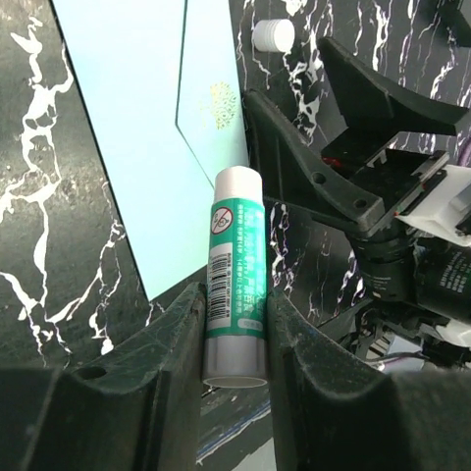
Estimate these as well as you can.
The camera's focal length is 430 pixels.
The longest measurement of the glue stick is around 0.074 m.
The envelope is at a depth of 0.238 m.
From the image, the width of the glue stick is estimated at 0.019 m.
